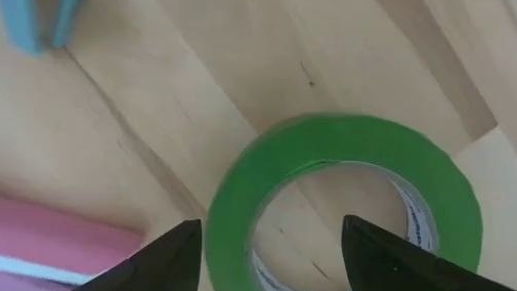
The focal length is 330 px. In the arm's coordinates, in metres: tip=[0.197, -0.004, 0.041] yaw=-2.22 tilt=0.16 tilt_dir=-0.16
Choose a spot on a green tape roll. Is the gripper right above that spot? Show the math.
Green tape roll: pixel (313, 141)
Going straight down, the gripper lands at: (274, 200)
Offset right in the picture ≈ 0.016 m
Offset up in the picture ≈ 0.026 m
Picture right, in the arm's axes = (cos(yaw), sin(yaw)) = (cos(-2.22), sin(-2.22)) = (-0.605, -0.797)
Picture up, in the arm's axes = (-sin(yaw), cos(yaw)) = (0.797, -0.605)
Move = offset right × picture right + offset up × picture up = 0.016 × (-0.605, -0.797) + 0.026 × (0.797, -0.605) = (0.011, -0.028) m
New position = tip + move = (0.197, -0.004) + (0.011, -0.028) = (0.208, -0.032) m
Distance to move = √(0.011² + (-0.028)²) = 0.030 m
Lined up (within 0.02 m)? 0.030 ≥ 0.02, so no
